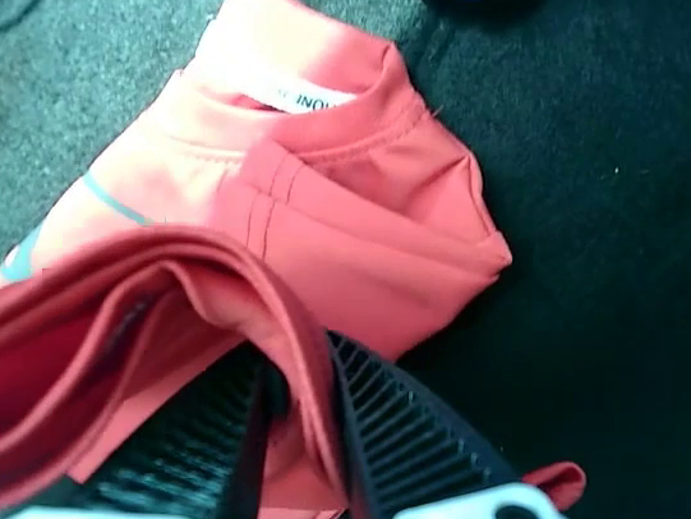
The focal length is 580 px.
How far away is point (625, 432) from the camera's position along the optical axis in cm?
20.0

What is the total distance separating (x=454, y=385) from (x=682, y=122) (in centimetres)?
11.4

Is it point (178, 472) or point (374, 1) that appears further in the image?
point (374, 1)

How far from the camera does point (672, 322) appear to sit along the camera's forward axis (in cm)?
19.4

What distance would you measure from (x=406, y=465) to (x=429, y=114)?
0.127 meters

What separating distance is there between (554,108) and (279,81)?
89mm

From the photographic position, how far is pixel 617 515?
8.03 inches

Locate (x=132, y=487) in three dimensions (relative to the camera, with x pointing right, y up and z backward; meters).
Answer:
(-0.030, -0.032, -0.083)

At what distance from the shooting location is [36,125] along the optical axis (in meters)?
0.198

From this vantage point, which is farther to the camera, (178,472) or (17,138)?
(17,138)

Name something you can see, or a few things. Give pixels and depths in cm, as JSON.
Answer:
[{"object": "red shirt", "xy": [344, 217], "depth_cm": 17.1}]

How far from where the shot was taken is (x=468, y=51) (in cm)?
18.7

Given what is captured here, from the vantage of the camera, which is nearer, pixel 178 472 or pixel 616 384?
pixel 178 472

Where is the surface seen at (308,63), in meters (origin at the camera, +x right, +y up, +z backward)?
(-0.011, 0.060, -0.179)

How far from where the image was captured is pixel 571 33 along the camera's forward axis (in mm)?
185

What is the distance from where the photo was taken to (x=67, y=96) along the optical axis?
196mm

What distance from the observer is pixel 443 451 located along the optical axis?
3.64 inches

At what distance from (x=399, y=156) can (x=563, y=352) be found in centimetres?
8.8
